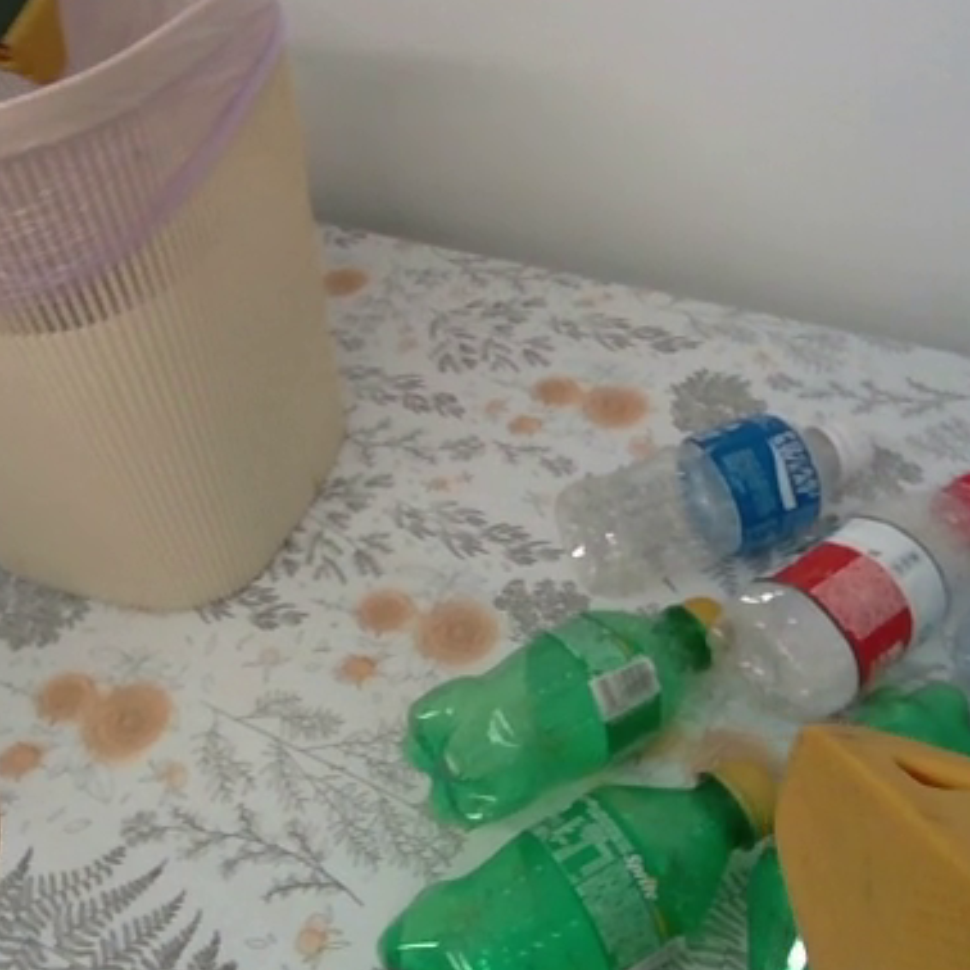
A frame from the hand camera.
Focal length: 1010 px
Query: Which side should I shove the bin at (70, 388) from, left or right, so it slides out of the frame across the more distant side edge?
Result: left
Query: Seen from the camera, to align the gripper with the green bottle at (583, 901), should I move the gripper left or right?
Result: right
